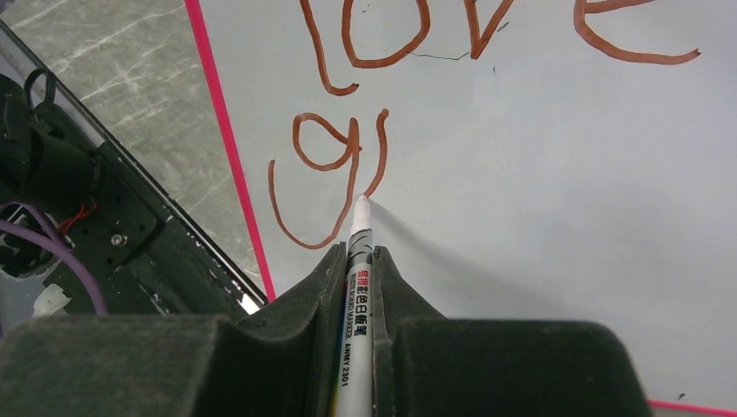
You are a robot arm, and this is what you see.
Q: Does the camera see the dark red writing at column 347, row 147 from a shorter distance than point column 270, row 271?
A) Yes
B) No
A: A
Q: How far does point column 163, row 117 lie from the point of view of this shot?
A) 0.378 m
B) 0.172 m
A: A
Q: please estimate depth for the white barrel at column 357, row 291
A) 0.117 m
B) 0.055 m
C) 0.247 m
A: A
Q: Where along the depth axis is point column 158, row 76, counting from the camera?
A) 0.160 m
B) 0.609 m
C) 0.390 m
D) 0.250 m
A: C
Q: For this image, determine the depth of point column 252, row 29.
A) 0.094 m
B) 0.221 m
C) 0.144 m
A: C
